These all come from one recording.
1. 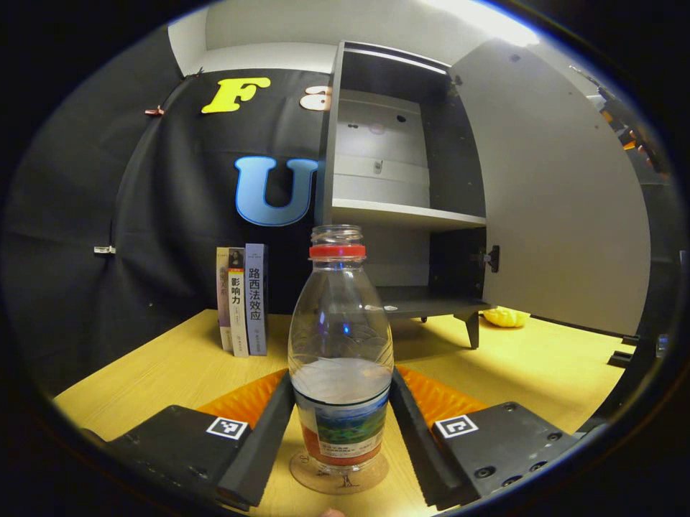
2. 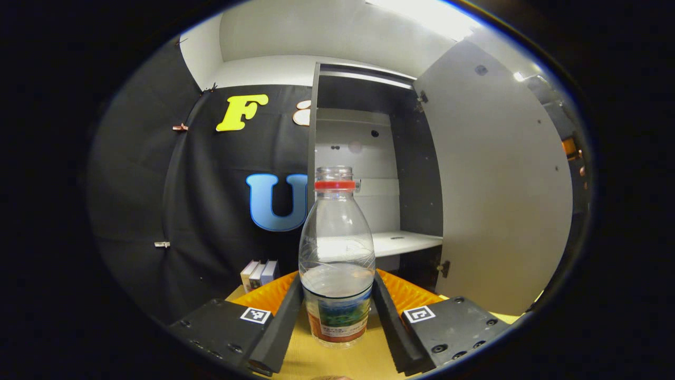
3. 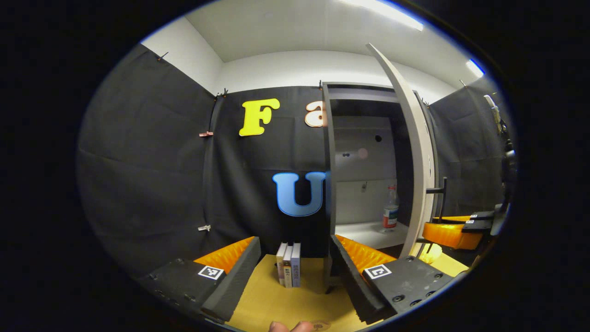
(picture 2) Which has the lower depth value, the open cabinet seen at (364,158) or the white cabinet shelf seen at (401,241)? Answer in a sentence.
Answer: In the depth comparison of the open cabinet seen at (364,158) and the white cabinet shelf seen at (401,241), the closer one is the white cabinet shelf.
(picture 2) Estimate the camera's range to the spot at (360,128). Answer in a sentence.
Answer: Seen from the camera, the spot at (360,128) lies at a depth of 70.1 centimeters.
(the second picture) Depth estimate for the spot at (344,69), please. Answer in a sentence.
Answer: The estimated depth of the spot at (344,69) from the camera is 43.4 centimeters.
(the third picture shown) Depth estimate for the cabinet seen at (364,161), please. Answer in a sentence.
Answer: Along the camera's viewing axis, the cabinet seen at (364,161) is 67.1 centimeters out.
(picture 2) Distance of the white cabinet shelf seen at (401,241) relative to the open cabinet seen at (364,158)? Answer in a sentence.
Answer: The real-world distance between the open cabinet seen at (364,158) and the white cabinet shelf seen at (401,241) is approximately 40.8 centimeters.
